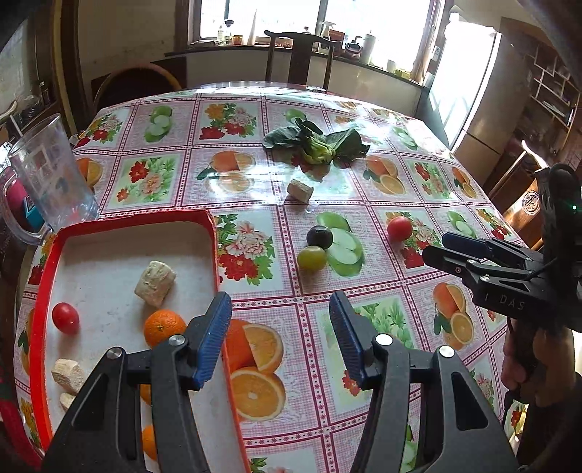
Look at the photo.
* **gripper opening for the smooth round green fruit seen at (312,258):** 2.8 cm
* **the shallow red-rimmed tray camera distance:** 18.3 cm
